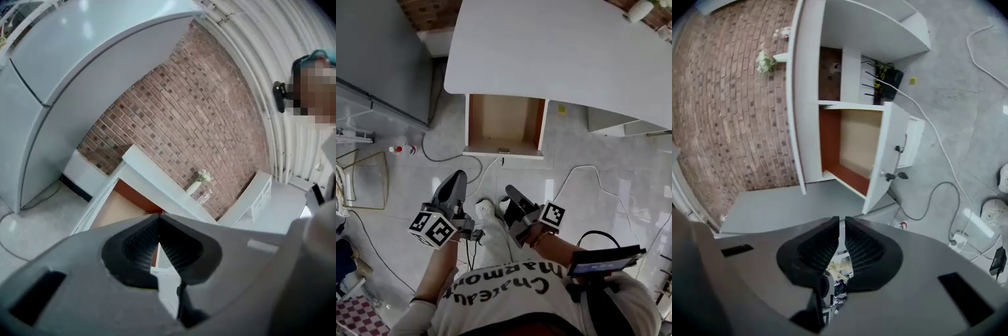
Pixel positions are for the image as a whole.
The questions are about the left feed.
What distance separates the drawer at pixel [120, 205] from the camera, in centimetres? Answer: 43.4 centimetres
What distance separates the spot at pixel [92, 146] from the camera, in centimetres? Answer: 70.6 centimetres
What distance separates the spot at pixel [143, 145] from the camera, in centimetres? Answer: 84.9 centimetres
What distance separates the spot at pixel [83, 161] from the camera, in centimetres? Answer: 69.0 centimetres
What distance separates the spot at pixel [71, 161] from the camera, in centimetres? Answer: 64.3 centimetres
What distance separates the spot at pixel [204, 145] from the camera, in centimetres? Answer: 104.7 centimetres
